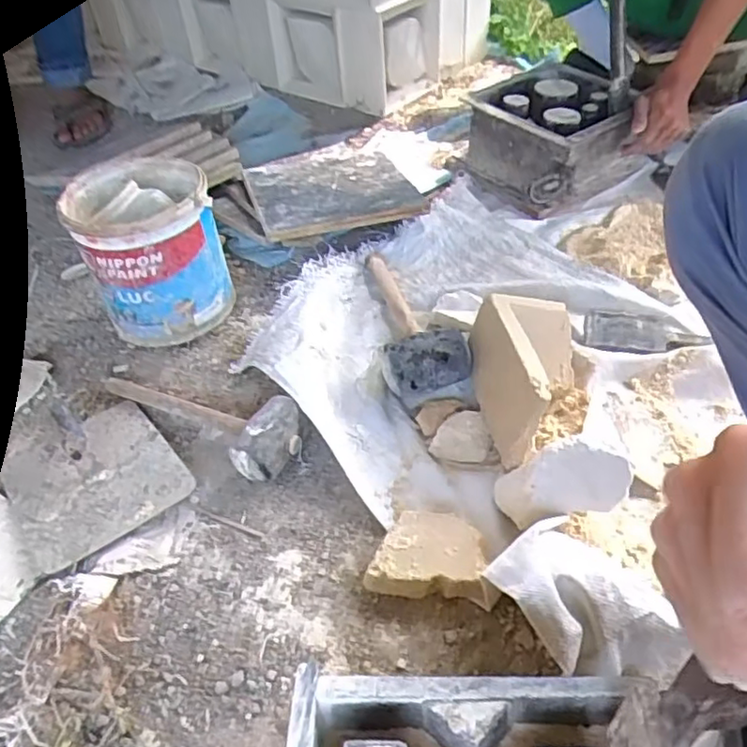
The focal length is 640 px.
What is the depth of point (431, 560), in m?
0.591
